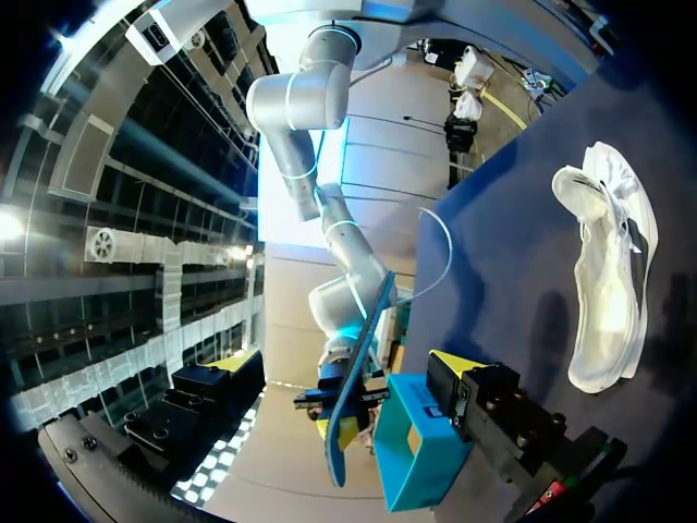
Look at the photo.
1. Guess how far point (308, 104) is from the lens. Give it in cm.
about 31.6 centimetres
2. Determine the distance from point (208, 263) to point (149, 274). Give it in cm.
about 159.7 centimetres
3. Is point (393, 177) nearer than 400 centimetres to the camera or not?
yes
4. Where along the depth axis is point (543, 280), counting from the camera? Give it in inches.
about 11.2 inches
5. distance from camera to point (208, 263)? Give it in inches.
about 180.1 inches
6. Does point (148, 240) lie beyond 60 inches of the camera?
yes
